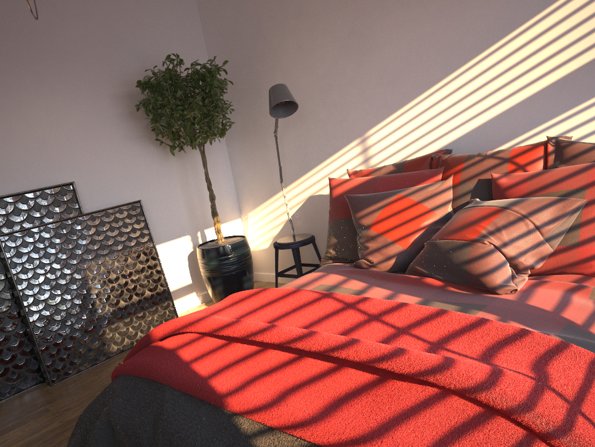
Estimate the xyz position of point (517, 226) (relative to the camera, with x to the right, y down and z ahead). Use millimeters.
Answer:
(940, 13, 2217)

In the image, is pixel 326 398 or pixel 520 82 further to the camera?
pixel 520 82

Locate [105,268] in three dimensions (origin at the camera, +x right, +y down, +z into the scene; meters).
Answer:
(-1.36, 0.32, 3.68)

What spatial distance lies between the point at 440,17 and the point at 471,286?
1.79m

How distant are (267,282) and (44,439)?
97.2 inches

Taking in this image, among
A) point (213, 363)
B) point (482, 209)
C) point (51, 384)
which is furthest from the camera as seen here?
point (51, 384)

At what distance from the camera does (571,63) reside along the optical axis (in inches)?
109

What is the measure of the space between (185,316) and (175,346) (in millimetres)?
160

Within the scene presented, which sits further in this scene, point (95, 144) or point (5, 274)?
point (95, 144)

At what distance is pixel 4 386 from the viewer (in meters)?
3.24

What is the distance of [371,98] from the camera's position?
363 centimetres

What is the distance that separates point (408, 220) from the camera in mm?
2762

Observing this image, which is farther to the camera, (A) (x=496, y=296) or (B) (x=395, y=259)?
(B) (x=395, y=259)

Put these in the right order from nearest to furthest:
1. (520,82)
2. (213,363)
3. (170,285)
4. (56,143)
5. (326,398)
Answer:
1. (326,398)
2. (213,363)
3. (520,82)
4. (56,143)
5. (170,285)

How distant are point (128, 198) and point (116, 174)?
20 cm

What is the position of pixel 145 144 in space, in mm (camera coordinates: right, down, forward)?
(-1210, -622, 4171)

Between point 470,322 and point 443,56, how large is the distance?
207cm

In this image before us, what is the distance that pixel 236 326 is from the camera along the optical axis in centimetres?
192

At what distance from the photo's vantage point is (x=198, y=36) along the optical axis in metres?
4.57

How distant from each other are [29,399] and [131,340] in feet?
2.50

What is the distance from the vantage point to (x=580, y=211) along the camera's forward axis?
7.33ft

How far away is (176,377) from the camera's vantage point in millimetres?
1888

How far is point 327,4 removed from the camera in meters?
3.69
